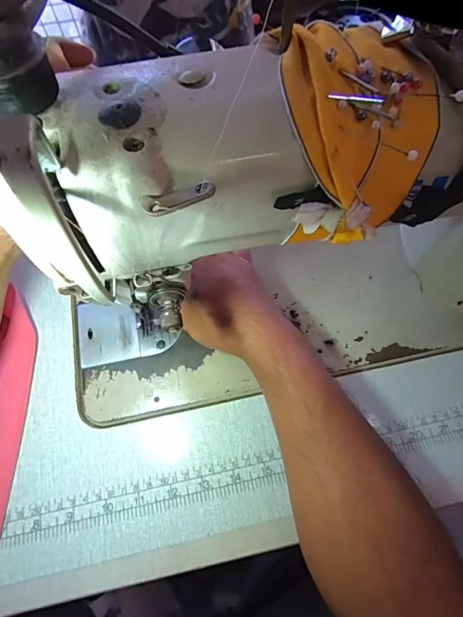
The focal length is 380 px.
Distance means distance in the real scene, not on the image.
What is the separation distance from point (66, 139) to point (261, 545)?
29.1cm

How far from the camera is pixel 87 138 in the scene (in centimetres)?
15.2

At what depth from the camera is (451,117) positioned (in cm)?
16.1

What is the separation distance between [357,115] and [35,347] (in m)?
0.315

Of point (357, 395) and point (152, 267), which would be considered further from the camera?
point (357, 395)

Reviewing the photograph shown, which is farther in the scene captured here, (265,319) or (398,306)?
(398,306)

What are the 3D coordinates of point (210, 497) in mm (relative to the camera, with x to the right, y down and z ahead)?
(-17, 148, 296)

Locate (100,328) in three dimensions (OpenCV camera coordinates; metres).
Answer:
(-0.121, 0.018, 0.350)

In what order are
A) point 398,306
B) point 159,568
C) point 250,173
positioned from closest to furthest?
point 250,173
point 159,568
point 398,306

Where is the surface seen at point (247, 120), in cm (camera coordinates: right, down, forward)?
(0.6, -7.5, 15.1)

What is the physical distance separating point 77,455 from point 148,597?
0.758 m

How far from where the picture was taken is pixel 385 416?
1.042ft

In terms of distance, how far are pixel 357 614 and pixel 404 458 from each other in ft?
0.394

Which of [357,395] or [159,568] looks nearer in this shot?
[159,568]

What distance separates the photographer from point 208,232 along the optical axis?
0.590ft

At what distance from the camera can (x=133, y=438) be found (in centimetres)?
31.3

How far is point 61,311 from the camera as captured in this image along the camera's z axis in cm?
36.0

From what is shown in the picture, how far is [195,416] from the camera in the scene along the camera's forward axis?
321 millimetres

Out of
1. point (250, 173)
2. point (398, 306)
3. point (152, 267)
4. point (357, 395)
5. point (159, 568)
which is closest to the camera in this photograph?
point (250, 173)

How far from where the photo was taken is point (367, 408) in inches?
12.58

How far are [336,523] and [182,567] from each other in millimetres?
124

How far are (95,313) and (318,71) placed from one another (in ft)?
0.903

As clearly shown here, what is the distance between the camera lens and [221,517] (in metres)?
0.290
